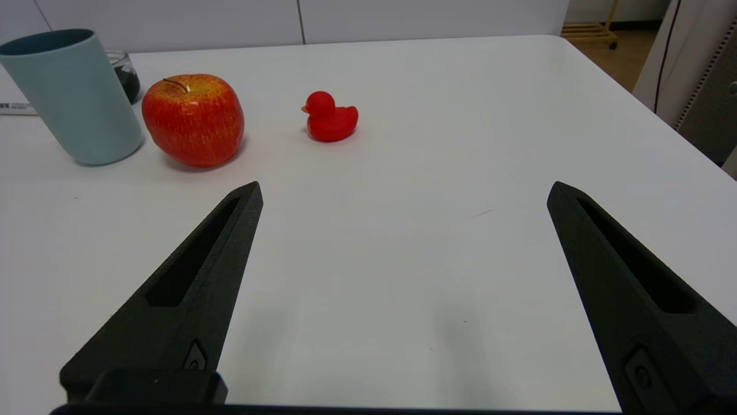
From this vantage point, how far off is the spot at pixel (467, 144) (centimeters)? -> about 36.3 cm
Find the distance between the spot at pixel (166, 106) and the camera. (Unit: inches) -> about 11.6 in
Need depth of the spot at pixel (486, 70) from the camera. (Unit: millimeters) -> about 504 mm
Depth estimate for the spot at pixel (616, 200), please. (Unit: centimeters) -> about 29.6 cm
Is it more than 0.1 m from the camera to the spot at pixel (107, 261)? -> yes
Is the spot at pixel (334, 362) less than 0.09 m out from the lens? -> no
